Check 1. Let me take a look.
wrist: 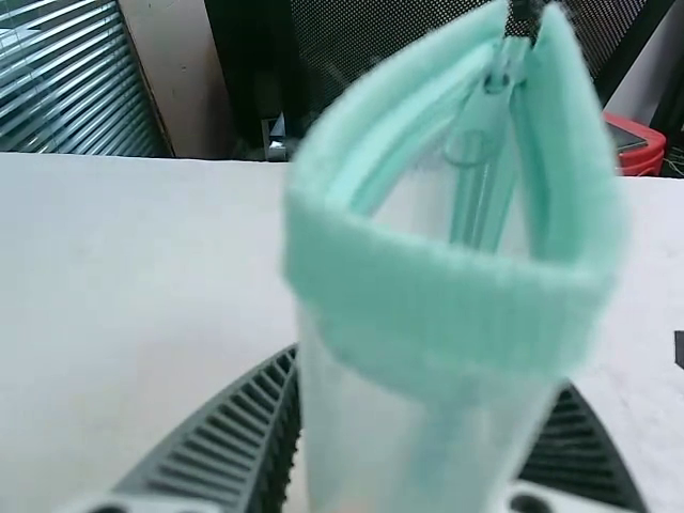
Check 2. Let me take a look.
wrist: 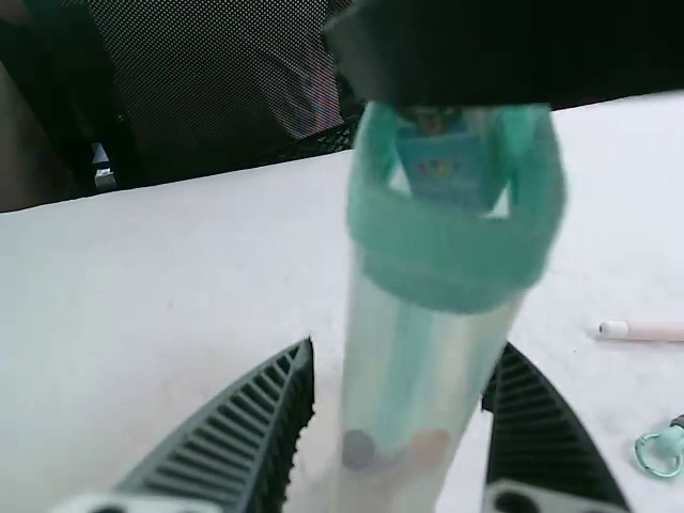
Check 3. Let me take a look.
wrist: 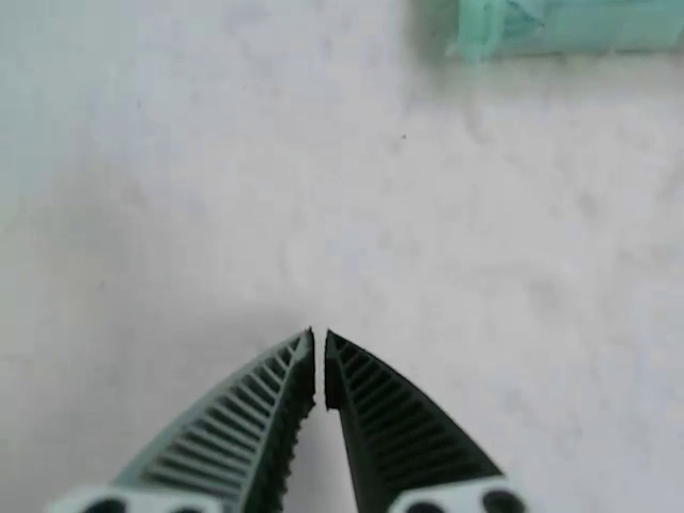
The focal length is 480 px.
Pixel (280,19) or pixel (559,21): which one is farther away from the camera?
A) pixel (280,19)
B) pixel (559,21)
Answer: A
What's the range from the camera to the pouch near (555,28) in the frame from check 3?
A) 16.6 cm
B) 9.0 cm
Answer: A
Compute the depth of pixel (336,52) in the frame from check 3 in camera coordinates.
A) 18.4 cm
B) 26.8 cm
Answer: A
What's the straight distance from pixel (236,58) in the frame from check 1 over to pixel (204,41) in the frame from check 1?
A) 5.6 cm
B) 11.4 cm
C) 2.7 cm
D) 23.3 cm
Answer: B
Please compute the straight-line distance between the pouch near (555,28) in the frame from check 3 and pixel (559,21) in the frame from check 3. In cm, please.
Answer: 0.2 cm
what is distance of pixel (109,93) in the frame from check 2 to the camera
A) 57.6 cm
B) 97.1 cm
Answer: A
